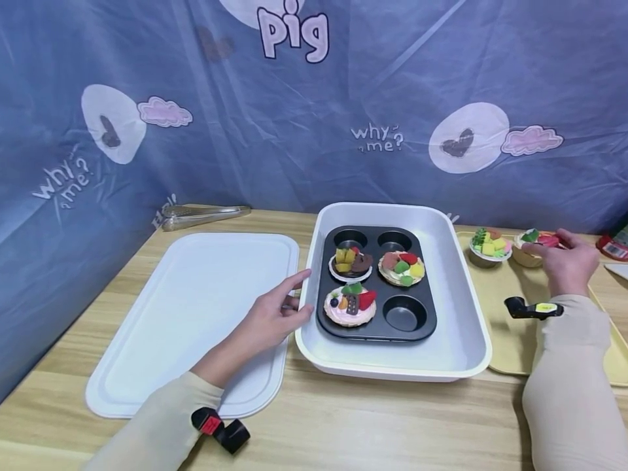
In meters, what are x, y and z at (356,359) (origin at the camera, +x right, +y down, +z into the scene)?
(0.058, 0.189, 0.415)

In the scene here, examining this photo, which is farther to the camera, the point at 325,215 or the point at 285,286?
the point at 325,215

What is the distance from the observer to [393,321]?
44.5 cm

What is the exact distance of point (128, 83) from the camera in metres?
0.500

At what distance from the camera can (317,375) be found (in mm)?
419

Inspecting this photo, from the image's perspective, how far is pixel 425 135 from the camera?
47.1 centimetres

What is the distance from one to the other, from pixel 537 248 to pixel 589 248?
67 mm

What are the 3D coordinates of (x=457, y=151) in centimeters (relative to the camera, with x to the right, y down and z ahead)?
(23.9, -15.6, 48.7)

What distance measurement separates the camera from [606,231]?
1.819 ft

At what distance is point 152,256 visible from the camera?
23.65 inches

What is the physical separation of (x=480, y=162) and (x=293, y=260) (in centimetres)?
38.3

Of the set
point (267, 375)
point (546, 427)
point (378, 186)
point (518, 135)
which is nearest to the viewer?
point (546, 427)

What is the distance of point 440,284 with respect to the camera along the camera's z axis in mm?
512

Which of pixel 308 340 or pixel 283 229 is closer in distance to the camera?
pixel 308 340

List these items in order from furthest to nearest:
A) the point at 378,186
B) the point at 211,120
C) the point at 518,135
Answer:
the point at 378,186 > the point at 211,120 > the point at 518,135

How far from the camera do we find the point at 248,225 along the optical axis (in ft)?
2.142

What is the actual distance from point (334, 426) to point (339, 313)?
0.490 ft

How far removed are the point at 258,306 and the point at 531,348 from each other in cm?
39.6

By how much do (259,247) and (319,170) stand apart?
20.2 centimetres

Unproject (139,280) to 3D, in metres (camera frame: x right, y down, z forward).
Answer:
(-0.301, 0.086, 0.550)

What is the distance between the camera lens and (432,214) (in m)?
0.556

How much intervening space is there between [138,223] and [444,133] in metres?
0.559

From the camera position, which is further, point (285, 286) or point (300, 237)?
point (300, 237)
